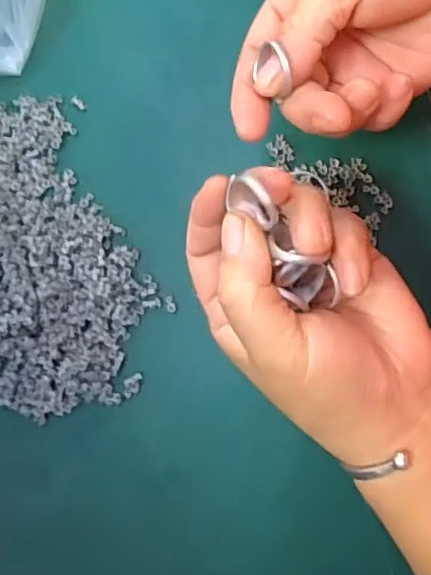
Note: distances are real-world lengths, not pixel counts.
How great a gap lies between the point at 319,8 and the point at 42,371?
0.697ft

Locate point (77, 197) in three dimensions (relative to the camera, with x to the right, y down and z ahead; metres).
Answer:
(-0.069, -0.049, 0.318)

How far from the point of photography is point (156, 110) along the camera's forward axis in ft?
1.059

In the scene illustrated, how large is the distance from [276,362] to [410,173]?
0.458ft

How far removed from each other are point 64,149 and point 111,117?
1.15 inches

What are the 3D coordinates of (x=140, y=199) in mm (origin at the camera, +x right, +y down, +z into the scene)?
(-38, -49, 320)

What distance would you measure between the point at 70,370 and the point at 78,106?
133 millimetres

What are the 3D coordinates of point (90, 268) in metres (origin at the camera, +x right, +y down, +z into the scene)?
(-0.059, -0.013, 0.310)

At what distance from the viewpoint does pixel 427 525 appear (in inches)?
9.41

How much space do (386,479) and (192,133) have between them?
191 mm

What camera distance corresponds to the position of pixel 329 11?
0.673 feet

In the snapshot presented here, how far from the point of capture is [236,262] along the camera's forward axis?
0.216 meters

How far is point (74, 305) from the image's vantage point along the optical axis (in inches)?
12.25

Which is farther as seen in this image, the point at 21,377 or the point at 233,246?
the point at 21,377

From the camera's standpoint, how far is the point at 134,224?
317 mm

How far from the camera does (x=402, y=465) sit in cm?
23.3

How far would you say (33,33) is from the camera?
30.9 cm

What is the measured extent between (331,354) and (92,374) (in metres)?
0.137

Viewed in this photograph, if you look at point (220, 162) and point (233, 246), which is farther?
point (220, 162)

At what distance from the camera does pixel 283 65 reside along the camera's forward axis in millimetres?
215
